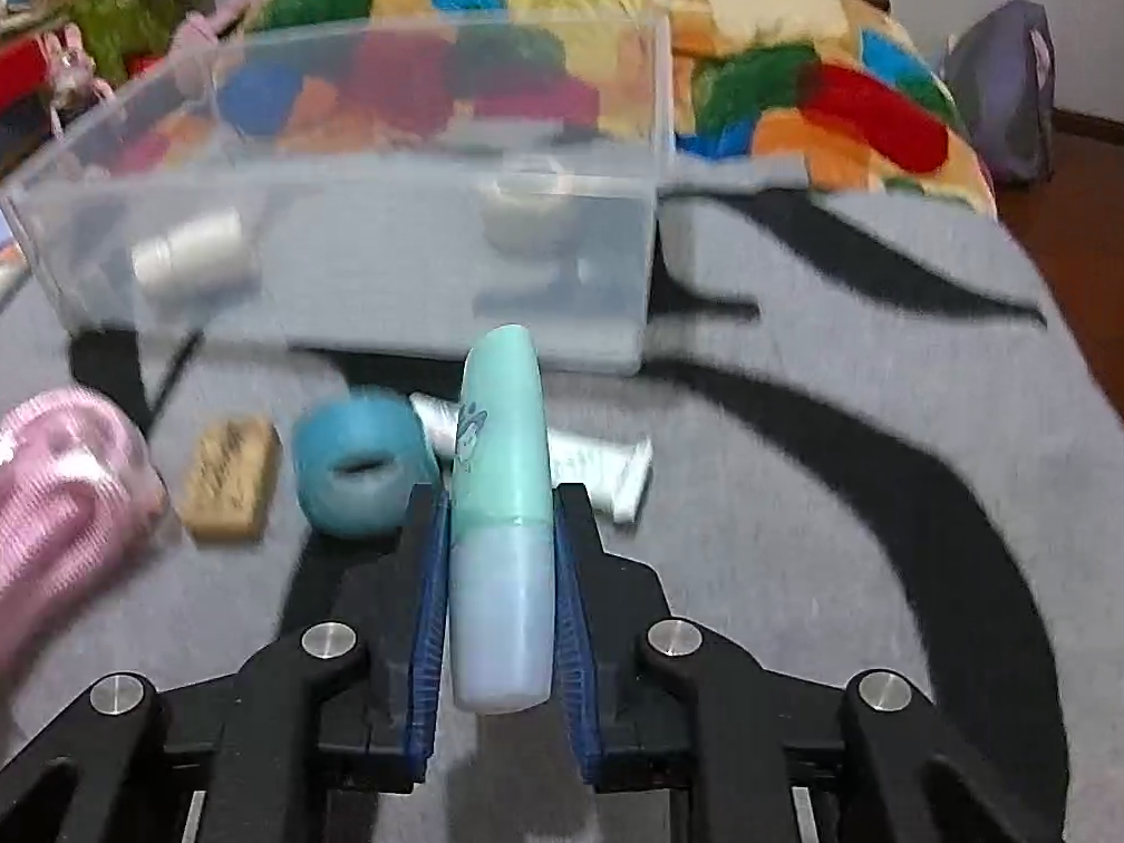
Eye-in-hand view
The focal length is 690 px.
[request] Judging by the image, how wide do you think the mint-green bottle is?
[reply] 1.7 cm.
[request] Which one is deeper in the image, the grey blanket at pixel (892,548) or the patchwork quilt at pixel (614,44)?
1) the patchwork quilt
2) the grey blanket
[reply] 1)
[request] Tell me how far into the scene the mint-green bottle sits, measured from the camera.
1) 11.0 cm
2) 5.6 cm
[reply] 1)
